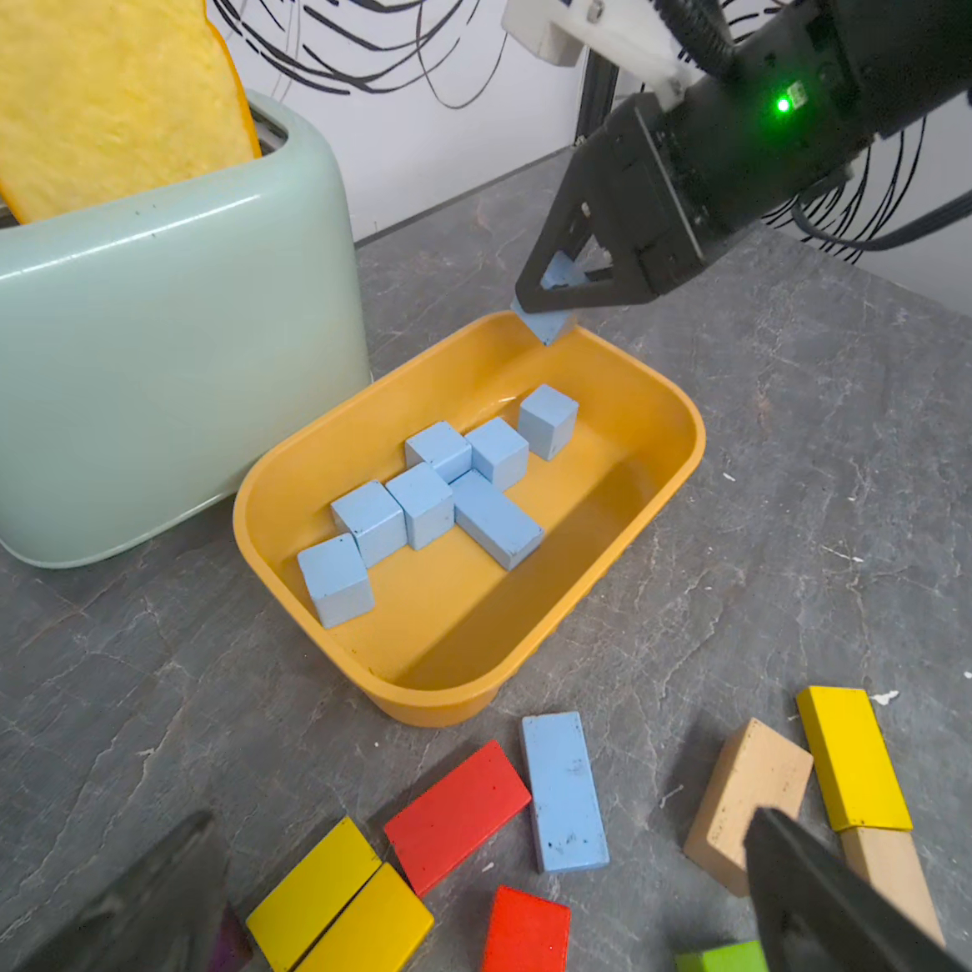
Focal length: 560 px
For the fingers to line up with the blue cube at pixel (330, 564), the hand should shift eight centimetres to the left.
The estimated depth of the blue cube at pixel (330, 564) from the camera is twenty-nine centimetres.
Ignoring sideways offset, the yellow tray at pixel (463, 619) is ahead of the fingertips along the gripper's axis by nineteen centimetres.
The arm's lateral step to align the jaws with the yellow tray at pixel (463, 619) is one centimetre to the left.
